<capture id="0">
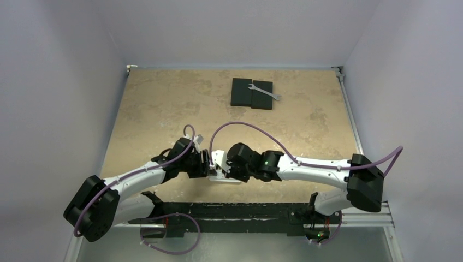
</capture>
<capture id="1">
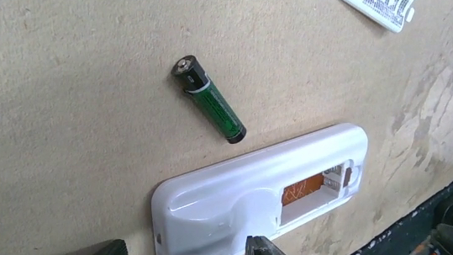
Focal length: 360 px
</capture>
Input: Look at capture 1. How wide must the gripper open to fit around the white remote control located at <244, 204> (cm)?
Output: 4.4
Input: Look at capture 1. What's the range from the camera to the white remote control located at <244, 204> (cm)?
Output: 15.7
